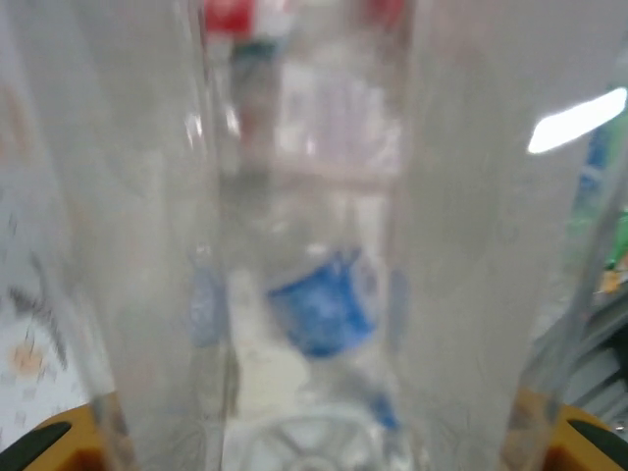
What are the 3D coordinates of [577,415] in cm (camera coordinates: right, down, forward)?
(4.4, 3.0, 6.3)

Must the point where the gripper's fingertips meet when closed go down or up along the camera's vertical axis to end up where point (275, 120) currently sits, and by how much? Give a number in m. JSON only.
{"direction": "up", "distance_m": 0.096}

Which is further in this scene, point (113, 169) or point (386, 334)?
point (386, 334)

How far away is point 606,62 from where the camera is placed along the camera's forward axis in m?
0.267

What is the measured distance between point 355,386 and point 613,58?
28.7 centimetres

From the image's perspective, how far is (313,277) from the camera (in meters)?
0.189

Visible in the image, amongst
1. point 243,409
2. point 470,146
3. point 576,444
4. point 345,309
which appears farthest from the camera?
point 470,146

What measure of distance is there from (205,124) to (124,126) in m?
0.043

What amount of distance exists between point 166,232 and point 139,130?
5.6 centimetres

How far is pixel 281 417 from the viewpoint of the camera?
0.234 m

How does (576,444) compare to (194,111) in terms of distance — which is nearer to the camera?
(576,444)

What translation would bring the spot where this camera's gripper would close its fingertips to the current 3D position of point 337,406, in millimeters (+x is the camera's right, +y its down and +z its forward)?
(15, 73, 149)

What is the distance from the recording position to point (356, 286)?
19.4cm

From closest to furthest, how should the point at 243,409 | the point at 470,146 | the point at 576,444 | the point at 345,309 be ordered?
the point at 576,444, the point at 345,309, the point at 243,409, the point at 470,146

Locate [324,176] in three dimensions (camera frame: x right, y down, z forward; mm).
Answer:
(8, -34, 219)

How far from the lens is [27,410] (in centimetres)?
19.3

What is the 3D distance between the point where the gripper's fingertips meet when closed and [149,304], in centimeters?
13.6

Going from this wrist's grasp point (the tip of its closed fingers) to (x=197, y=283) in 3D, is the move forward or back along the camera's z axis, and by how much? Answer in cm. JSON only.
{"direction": "forward", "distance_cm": 12.2}

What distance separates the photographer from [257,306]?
23.3cm

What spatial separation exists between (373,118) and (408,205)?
0.064 meters

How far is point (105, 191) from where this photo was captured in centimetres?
20.6

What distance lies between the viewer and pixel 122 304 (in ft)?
0.648

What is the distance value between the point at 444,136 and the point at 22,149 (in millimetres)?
242

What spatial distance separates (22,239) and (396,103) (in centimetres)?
21.8

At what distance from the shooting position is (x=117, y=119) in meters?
0.205

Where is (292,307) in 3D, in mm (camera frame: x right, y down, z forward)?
(-9, 36, 195)

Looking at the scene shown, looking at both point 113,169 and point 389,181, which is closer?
point 113,169
